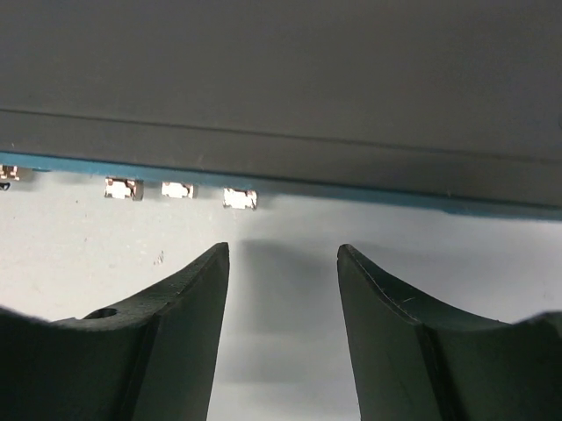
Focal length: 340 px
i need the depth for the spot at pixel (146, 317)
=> about 73mm
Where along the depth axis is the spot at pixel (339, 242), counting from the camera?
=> about 168mm
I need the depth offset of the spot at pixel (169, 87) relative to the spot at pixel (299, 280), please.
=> about -46mm
